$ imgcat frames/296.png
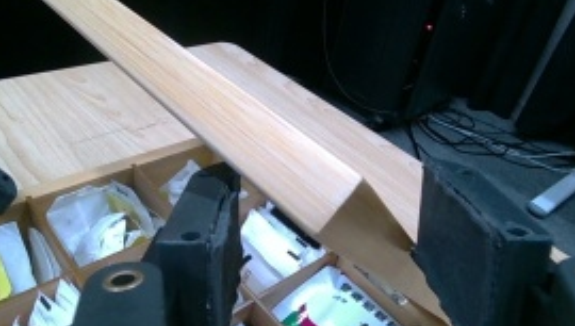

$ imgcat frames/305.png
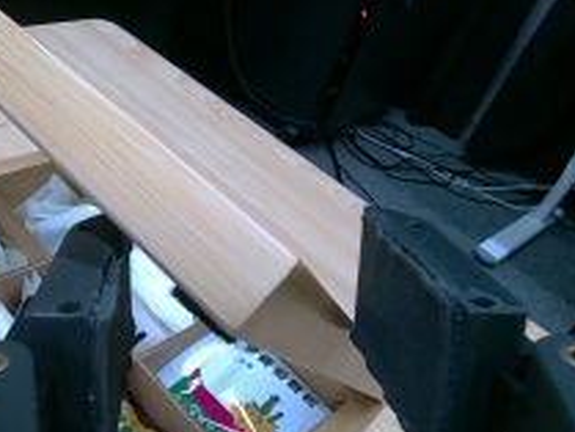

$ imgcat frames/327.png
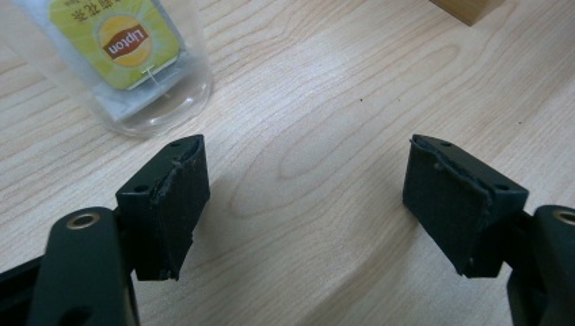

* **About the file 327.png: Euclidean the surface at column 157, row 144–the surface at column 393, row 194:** 89 millimetres.
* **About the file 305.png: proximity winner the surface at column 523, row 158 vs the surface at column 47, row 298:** The surface at column 47, row 298.
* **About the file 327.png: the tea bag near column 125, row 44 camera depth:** 97 millimetres.
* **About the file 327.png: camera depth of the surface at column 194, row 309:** 88 millimetres.
